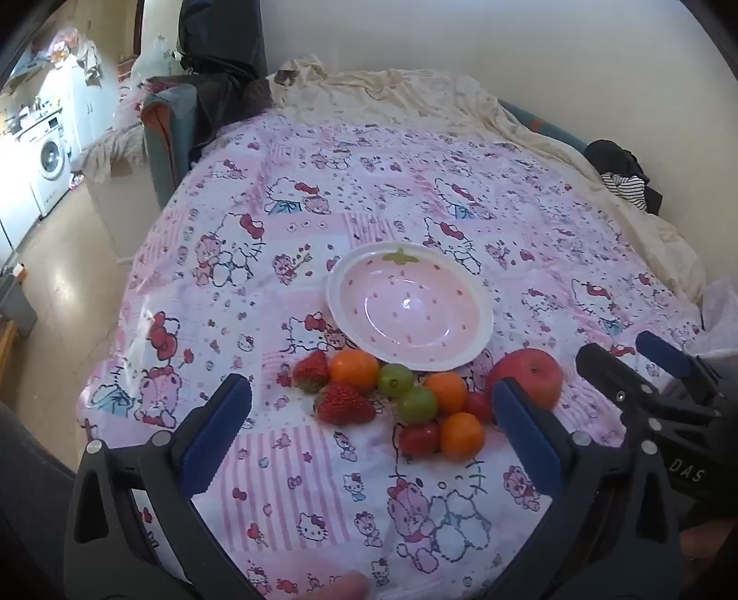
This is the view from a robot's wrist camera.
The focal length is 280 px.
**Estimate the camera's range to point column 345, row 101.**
109.3 cm

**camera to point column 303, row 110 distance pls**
97.8 cm

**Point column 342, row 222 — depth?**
41.6 cm

